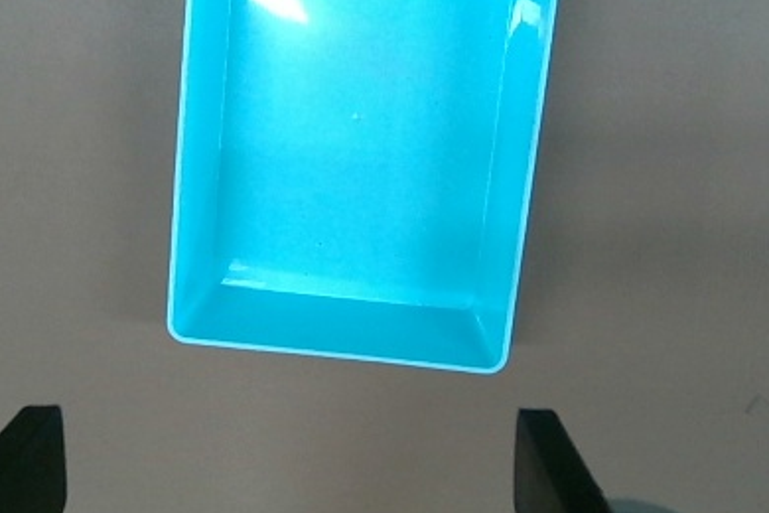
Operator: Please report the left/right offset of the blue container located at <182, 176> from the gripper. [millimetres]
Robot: Should be 98 mm left.
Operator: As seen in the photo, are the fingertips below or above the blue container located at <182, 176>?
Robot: In the photo, the fingertips are below the blue container located at <182, 176>.
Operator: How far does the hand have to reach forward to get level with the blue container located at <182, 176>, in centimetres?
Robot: Approximately 36.8 cm.
